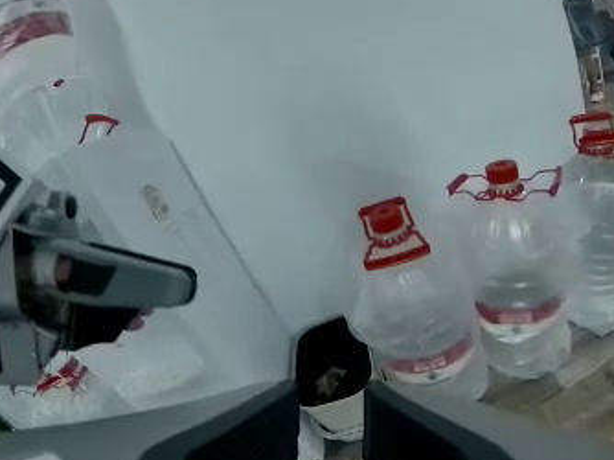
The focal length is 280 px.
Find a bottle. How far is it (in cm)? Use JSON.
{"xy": [414, 306], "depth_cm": 46.6}
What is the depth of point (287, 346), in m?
0.727
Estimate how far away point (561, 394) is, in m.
0.508
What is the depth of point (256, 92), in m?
0.504
